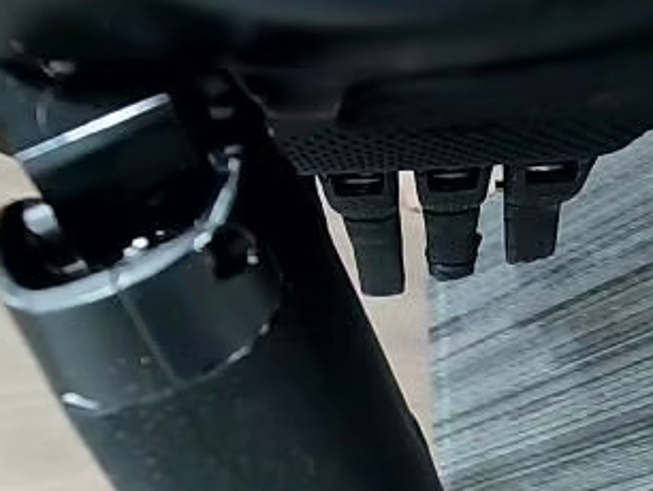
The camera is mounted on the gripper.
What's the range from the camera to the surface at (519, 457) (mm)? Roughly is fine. The surface at (519, 457) sits about 649 mm away.
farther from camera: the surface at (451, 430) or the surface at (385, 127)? I'd go with the surface at (451, 430).
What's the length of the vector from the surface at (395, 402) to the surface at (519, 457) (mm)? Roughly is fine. approx 634 mm
